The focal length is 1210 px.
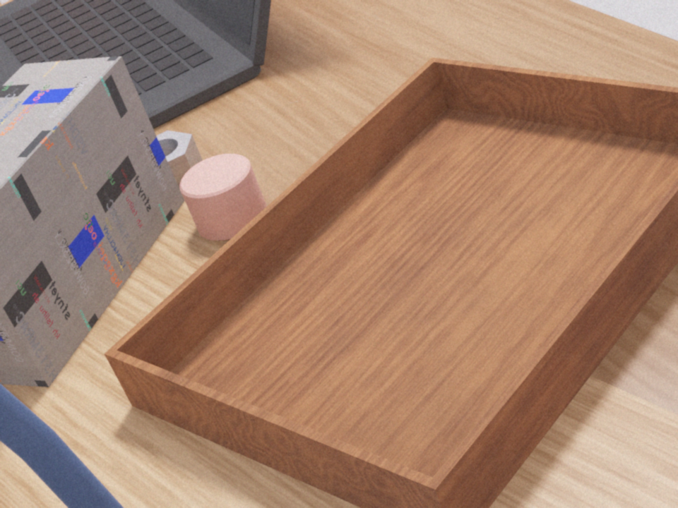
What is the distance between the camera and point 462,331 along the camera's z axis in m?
0.561

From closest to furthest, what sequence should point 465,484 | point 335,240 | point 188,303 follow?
point 465,484 < point 188,303 < point 335,240

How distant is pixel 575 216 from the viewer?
0.606m

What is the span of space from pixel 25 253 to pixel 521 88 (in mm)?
285

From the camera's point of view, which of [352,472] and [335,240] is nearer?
[352,472]

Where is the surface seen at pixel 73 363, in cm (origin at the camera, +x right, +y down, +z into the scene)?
(-14.0, 5.8, 63.3)

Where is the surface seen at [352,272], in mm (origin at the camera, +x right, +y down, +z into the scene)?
(7, 10, 622)

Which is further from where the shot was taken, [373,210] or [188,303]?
[373,210]

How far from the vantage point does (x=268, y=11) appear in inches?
32.29

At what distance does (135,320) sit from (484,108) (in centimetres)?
23.6

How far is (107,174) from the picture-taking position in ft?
2.180

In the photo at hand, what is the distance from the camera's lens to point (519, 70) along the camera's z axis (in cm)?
67.1

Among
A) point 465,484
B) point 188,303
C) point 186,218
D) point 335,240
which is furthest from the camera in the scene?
point 186,218

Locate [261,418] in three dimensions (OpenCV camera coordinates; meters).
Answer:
(-0.032, 0.069, 0.504)

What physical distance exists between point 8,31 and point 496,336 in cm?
62.1

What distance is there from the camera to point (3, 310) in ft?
1.940

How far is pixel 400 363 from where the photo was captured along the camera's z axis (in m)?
0.555

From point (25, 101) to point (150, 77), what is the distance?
0.206 meters

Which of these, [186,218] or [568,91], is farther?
[186,218]

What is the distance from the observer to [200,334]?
61.0 cm

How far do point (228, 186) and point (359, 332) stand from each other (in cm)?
13.4

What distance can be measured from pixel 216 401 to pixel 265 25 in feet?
1.224

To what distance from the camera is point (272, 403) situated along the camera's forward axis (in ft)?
1.833
